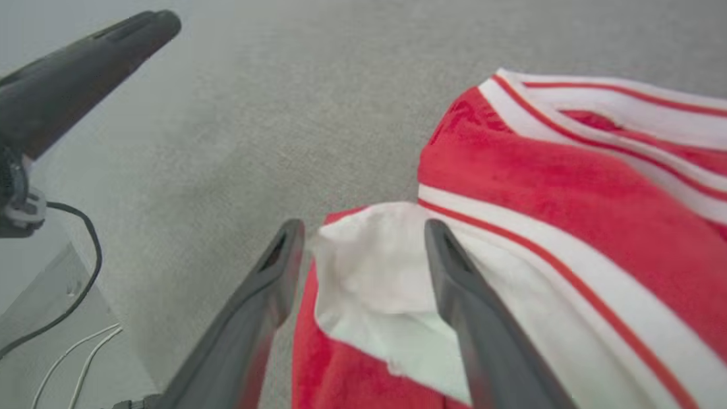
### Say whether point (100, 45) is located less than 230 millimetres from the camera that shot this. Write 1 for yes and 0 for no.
1

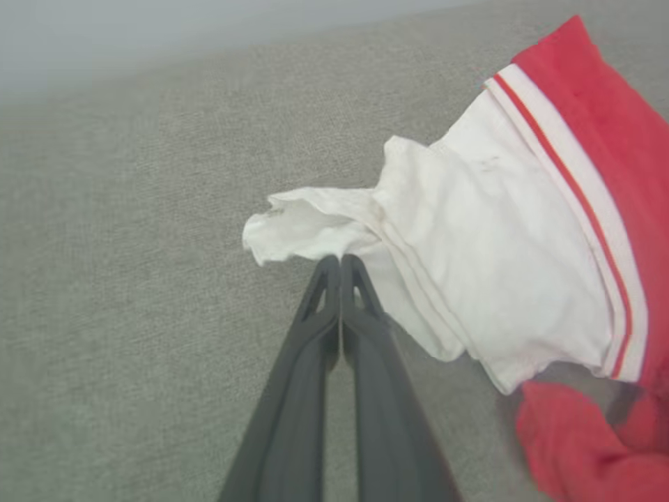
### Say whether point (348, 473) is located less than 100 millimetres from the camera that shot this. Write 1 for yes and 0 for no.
0

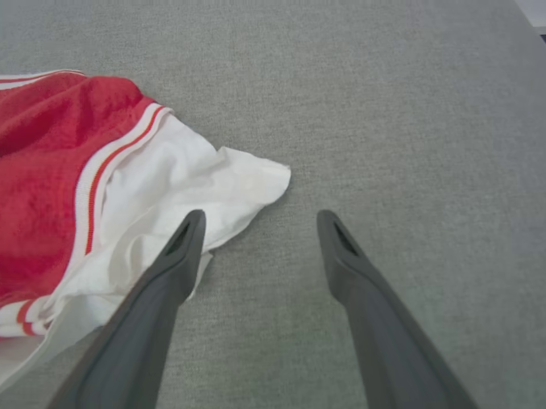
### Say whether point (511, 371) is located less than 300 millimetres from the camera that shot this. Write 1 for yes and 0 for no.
1

